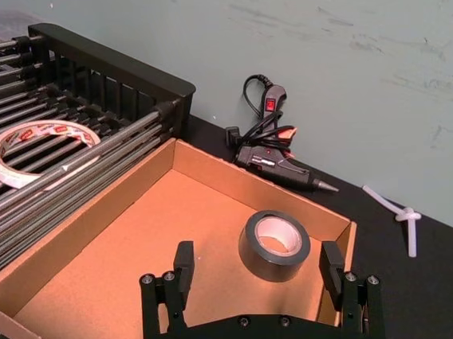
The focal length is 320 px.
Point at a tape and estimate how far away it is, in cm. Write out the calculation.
Position in the image: (273, 263)
Edges: (242, 230), (303, 260)
Size in the image = sqrt((303 - 242)**2 + (260 - 230)**2) = 68 px
True size ~ 5.6 cm
Distance = focal length * true size / size in the image = 320 * 5.6 / 68 = 26.4 cm
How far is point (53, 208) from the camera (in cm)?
21.4
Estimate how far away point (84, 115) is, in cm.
36.4
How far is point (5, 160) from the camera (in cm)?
29.1
